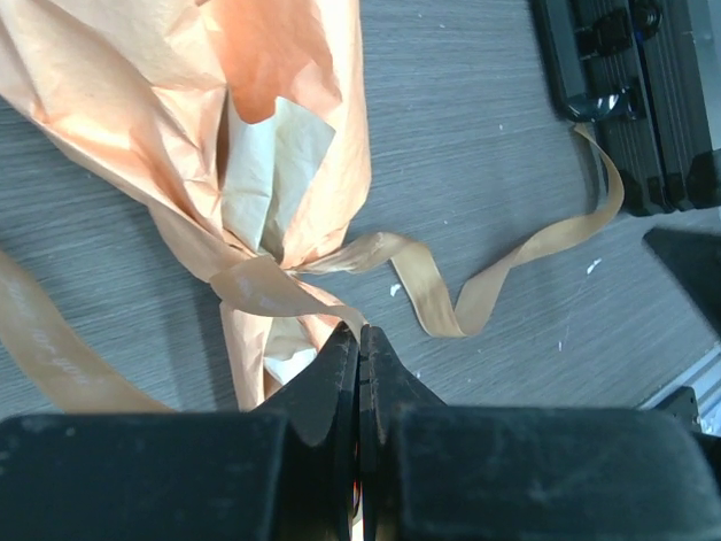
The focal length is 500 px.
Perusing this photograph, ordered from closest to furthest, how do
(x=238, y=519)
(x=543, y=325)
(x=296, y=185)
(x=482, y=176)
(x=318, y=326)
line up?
(x=238, y=519), (x=296, y=185), (x=318, y=326), (x=482, y=176), (x=543, y=325)

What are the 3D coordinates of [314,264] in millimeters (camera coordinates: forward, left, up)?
(256, 24, 3)

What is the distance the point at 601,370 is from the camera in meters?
0.46

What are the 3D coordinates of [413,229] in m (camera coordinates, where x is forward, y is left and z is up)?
(0.350, -0.038, 0.029)

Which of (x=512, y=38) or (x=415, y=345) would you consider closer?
(x=415, y=345)

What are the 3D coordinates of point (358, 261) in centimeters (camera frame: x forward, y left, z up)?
(31.4, 0.1, 0.6)

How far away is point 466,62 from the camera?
38.7 cm

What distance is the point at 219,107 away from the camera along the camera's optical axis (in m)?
0.19

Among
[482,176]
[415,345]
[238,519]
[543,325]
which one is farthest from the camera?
[543,325]

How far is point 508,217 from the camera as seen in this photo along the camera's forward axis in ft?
1.32

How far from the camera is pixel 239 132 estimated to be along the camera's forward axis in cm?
18.0

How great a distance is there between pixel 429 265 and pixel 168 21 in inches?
9.21

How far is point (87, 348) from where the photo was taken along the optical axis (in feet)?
0.77

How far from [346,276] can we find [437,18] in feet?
0.69

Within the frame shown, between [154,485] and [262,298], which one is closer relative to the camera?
[154,485]

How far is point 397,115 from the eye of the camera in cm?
34.7

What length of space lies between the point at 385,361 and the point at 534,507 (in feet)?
0.26

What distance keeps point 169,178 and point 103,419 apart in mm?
180

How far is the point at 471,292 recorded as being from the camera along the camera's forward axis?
1.228 ft

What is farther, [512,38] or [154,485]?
[512,38]

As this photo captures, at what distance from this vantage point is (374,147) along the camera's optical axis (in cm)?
33.6

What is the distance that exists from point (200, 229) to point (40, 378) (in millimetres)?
102

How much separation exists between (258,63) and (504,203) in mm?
250
